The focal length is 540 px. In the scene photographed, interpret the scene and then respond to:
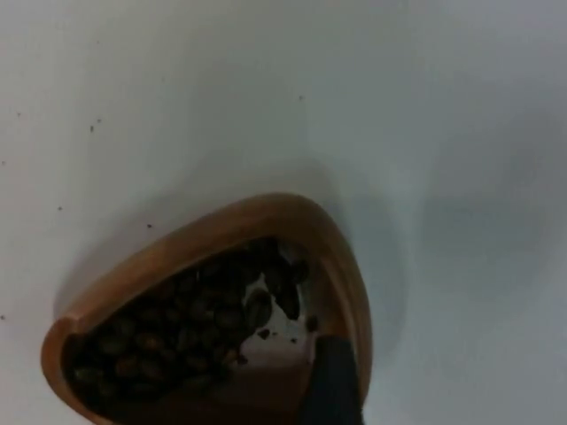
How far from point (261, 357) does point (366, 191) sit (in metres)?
0.063

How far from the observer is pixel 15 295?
0.561ft

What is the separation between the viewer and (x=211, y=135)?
0.536 ft

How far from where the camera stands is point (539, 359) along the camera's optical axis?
18.4 cm

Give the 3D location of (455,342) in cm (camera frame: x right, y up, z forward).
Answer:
(5.8, -3.8, 18.1)

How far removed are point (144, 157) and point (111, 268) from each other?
1.46 inches

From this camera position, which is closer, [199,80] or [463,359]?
[199,80]

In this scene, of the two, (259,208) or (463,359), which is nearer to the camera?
(259,208)

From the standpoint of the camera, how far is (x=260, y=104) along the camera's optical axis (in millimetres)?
162

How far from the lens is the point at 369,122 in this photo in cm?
16.5

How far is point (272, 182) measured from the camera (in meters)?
0.167

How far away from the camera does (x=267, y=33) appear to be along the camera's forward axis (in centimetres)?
15.8

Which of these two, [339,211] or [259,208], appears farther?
[339,211]

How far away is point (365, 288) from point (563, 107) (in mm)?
82

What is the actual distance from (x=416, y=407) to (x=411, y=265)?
5.1 centimetres

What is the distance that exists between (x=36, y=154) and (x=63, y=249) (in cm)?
3.0

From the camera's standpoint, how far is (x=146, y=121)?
16.2 centimetres

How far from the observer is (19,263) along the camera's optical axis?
169 mm

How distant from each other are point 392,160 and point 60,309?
0.115 meters

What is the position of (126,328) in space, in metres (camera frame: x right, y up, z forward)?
(-0.046, -0.030, 0.160)

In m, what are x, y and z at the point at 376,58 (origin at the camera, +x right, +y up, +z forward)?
(0.028, 0.050, 0.161)
